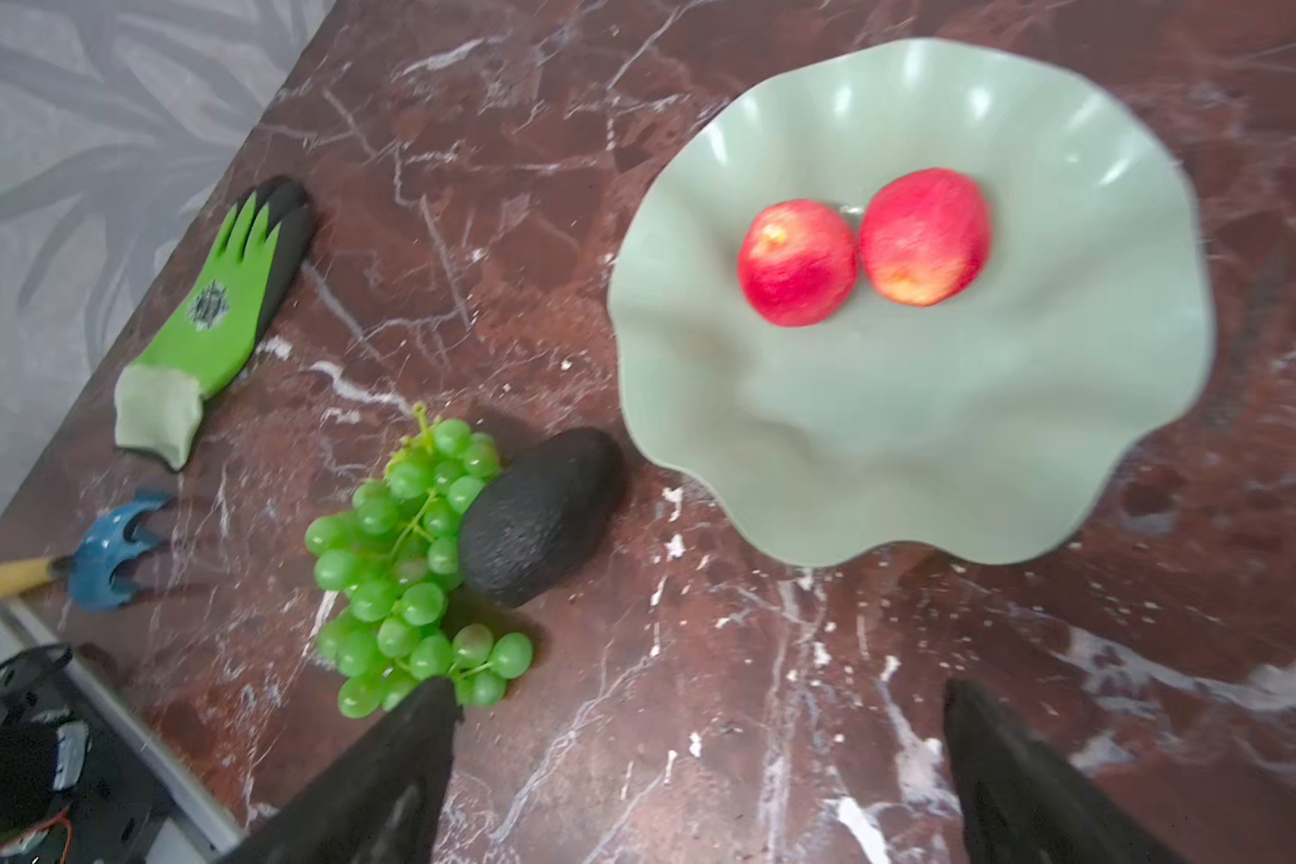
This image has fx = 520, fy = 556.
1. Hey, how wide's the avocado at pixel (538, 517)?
~5.5 centimetres
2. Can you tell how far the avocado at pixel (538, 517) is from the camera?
~23.6 centimetres
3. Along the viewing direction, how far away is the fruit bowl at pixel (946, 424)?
~23.7 centimetres
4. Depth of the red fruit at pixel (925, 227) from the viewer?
~22.6 centimetres
